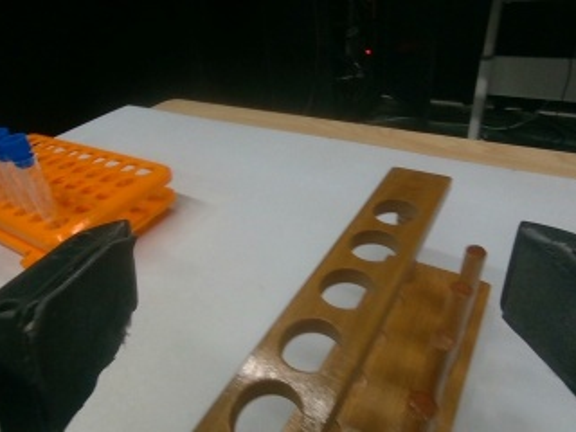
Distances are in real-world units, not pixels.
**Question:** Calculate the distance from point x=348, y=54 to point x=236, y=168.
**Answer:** Roughly 1737 mm.

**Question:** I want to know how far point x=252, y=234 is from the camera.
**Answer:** Roughly 336 mm.

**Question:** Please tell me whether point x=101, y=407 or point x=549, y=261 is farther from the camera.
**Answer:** Point x=101, y=407.

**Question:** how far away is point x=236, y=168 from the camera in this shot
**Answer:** Roughly 441 mm.

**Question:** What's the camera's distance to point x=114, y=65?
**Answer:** Roughly 1261 mm.

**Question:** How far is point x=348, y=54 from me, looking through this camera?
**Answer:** Roughly 1964 mm.

